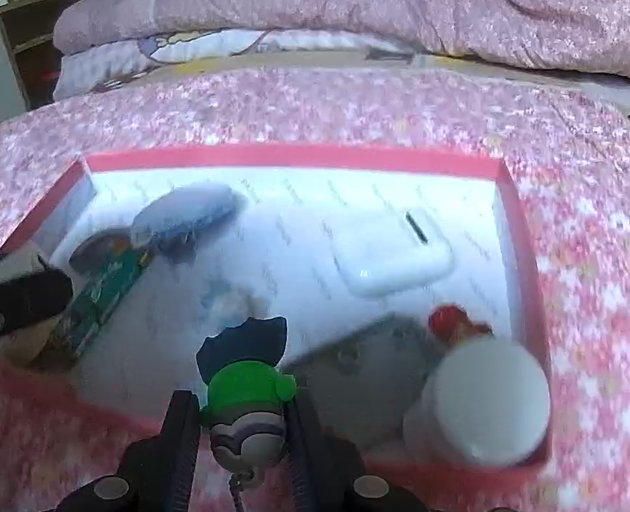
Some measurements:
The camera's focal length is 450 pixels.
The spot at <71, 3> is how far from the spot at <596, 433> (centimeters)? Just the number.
182.9
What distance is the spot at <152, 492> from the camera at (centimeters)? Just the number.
7.4
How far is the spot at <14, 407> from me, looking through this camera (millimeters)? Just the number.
178
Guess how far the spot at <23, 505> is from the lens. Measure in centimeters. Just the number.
14.3
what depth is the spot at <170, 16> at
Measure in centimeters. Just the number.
71.2
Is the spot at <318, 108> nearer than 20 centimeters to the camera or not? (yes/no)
No
